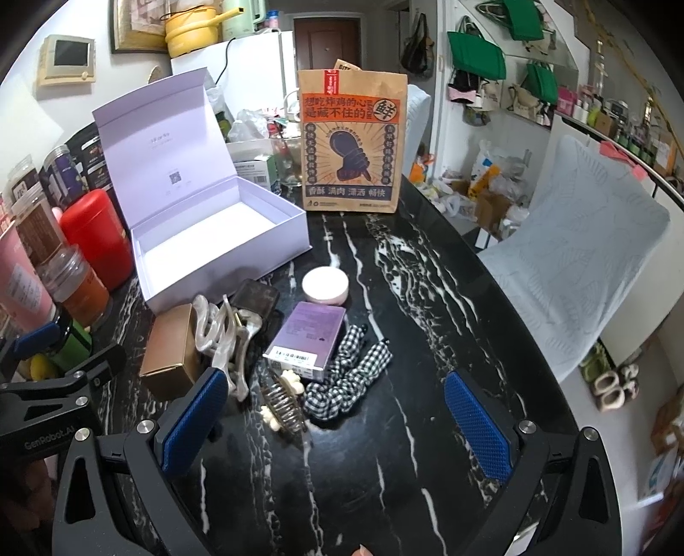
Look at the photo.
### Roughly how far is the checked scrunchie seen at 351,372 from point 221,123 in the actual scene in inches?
About 27.7 inches.

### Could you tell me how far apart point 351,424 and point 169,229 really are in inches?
About 16.6 inches.

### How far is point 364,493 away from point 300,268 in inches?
About 10.3 inches.

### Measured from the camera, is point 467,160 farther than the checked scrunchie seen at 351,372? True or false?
True.

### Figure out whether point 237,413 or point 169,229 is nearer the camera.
Point 237,413.

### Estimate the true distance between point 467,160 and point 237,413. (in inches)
About 91.3 inches.

